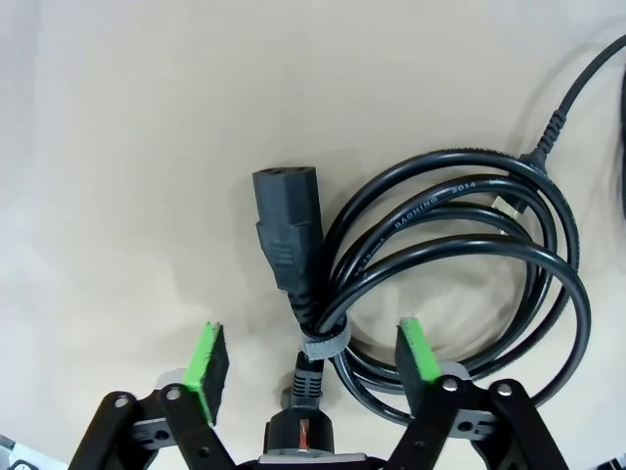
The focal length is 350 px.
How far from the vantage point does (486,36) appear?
113 mm

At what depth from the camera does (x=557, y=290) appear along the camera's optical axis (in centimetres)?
16.2

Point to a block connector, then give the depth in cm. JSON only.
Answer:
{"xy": [287, 229], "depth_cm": 12.2}

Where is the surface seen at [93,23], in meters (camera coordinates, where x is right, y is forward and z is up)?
(-0.088, 0.104, 0.088)

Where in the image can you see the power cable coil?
(461, 245)

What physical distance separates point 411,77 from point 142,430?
152mm

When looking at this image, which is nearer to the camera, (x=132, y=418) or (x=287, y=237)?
(x=132, y=418)

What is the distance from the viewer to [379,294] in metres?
0.157

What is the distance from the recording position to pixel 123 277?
149 mm

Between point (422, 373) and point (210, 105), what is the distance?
0.396ft

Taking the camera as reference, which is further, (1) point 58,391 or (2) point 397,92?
(1) point 58,391

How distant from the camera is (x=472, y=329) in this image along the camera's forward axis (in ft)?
0.552

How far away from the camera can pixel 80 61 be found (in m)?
0.110

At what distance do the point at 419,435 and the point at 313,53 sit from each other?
127 mm

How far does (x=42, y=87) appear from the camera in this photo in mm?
112

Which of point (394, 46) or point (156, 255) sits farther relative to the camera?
point (156, 255)

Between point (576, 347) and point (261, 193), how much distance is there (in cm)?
14.2

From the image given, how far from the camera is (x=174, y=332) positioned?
162mm

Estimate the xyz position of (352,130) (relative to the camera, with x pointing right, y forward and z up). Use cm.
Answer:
(1.5, 12.8, 4.2)
